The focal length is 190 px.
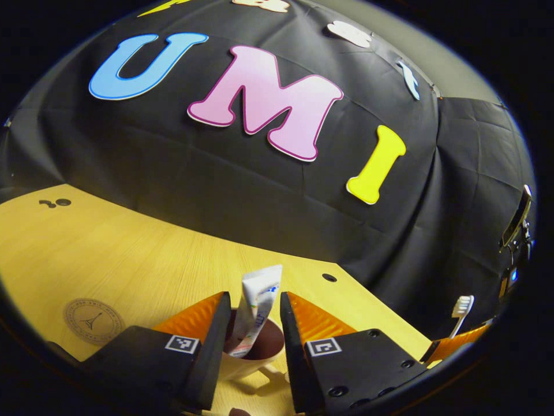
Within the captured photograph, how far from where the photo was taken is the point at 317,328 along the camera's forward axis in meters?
0.084

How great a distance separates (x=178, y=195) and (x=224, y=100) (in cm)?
31.2

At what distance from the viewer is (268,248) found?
590mm

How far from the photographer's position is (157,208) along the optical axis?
1.493 feet

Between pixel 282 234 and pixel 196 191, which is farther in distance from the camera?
pixel 282 234

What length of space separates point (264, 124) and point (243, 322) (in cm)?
46.3

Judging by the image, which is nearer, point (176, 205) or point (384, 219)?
point (176, 205)

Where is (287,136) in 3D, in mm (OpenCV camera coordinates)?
(31, -216, 456)

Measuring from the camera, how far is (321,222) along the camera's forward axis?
0.598 meters

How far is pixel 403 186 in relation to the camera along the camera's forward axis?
2.048 feet

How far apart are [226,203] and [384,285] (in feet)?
2.703

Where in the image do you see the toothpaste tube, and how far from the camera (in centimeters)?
(255, 309), 12.3 centimeters

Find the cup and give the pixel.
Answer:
(254, 353)

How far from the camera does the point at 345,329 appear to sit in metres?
0.080

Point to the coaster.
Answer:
(93,321)

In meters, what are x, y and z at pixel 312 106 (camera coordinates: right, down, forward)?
(0.105, -0.320, 0.436)

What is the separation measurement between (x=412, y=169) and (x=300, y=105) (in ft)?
1.810

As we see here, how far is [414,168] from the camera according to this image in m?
0.611

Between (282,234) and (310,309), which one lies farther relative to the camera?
(282,234)

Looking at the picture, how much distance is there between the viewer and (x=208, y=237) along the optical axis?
51.1 centimetres
